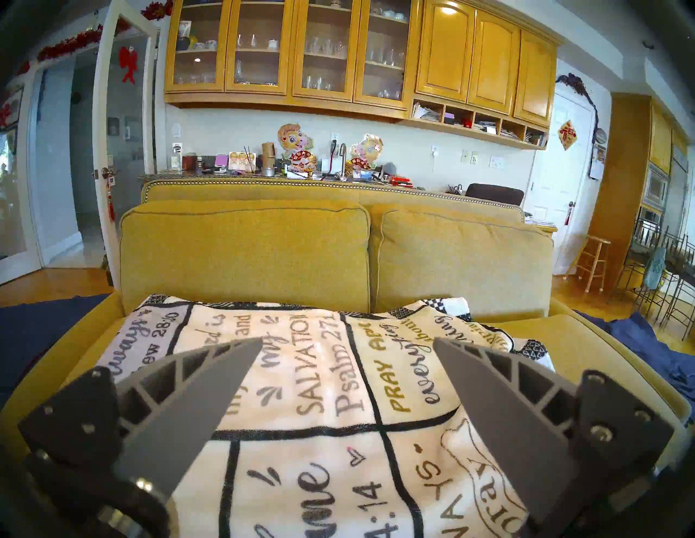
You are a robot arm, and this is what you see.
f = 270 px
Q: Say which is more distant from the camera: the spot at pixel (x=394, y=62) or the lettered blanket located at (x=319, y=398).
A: The more distant is the spot at pixel (x=394, y=62).
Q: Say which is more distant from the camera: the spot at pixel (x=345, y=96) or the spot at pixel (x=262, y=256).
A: The more distant is the spot at pixel (x=345, y=96).
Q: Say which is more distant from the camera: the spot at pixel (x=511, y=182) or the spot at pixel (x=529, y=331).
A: The more distant is the spot at pixel (x=511, y=182).
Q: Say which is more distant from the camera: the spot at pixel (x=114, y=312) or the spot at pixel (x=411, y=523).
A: The more distant is the spot at pixel (x=114, y=312).
